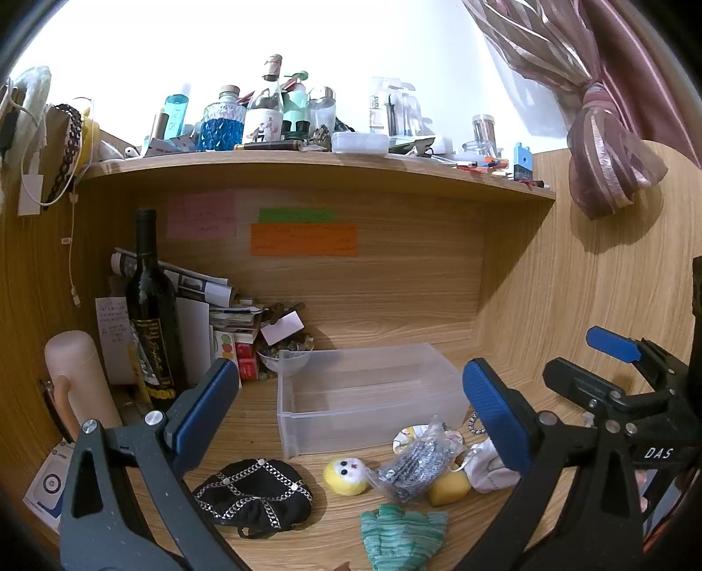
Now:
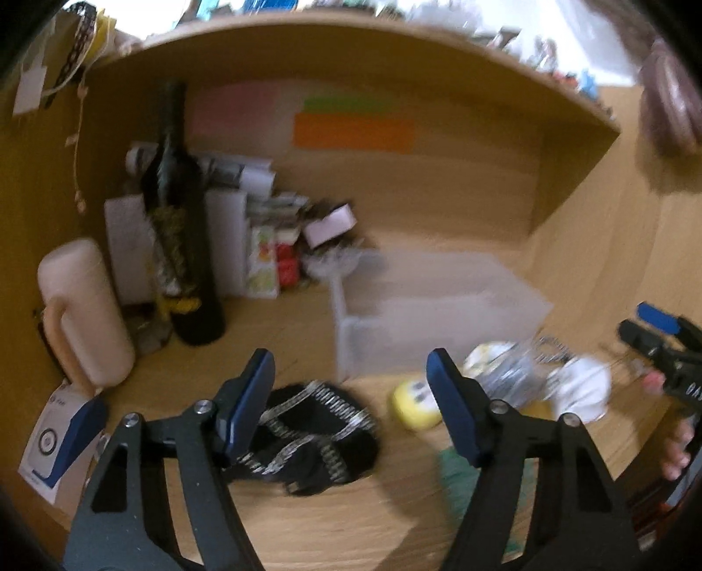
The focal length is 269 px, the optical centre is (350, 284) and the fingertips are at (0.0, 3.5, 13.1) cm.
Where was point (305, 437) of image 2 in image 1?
[253, 496]
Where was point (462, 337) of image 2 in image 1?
[393, 421]
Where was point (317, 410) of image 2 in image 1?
[264, 478]
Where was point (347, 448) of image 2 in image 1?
[286, 506]
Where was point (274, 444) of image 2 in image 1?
[230, 499]
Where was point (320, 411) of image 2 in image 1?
[267, 480]
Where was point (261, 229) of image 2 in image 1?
[223, 332]
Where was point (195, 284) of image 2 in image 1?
[171, 379]
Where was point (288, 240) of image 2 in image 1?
[247, 340]
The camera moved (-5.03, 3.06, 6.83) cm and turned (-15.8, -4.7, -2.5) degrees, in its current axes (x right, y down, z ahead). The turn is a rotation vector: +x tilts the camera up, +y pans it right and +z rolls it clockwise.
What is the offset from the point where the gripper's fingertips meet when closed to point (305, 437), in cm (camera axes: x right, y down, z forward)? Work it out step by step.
In image 1: (253, 496)
Lens distortion: too large to triangulate
Depth ≈ 15.2 cm
Right of the camera ≈ -3.0 cm
Down from the camera ≈ 9.9 cm
From the fingertips = (right, down, depth) - fingertips = (-3.0, 9.9, 15.2) - (0.0, 3.5, 13.1) = (-3.0, 6.4, 2.1) cm
Would the fingertips close on that exact spot? no
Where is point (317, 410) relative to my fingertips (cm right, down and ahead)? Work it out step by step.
In image 1: (264, 478)
Lens distortion: too large to triangulate
Depth ≈ 17.4 cm
Right of the camera ≈ -2.4 cm
Down from the camera ≈ 8.9 cm
From the fingertips = (right, down, depth) - fingertips = (-2.4, 8.9, 17.4) - (0.0, 3.5, 13.1) = (-2.4, 5.4, 4.3) cm
Would the fingertips close on that exact spot? no
